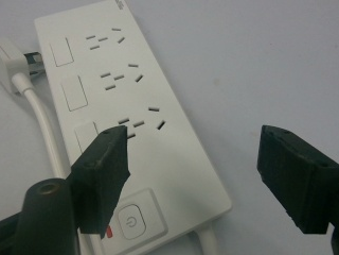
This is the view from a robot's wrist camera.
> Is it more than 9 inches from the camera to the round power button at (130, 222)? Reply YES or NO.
NO.
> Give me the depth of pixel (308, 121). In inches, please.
7.7 inches.
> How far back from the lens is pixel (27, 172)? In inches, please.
6.7 inches.
